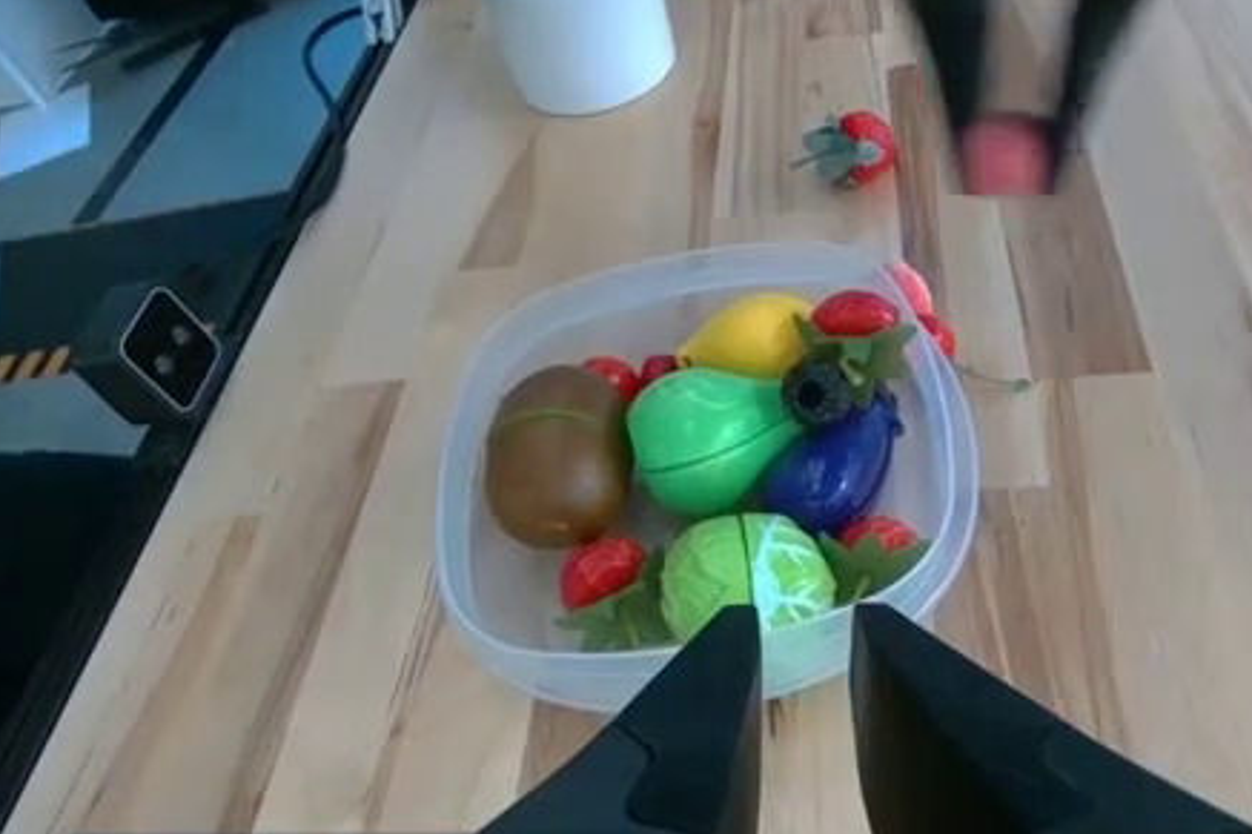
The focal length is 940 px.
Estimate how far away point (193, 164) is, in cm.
217.5
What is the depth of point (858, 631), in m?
0.101
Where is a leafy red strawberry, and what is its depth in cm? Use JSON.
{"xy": [866, 310], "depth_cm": 31.1}
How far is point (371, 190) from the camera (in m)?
0.509
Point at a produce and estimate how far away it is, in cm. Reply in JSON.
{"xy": [554, 477], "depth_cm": 30.2}
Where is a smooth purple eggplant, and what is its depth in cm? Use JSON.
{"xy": [820, 482], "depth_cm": 28.3}
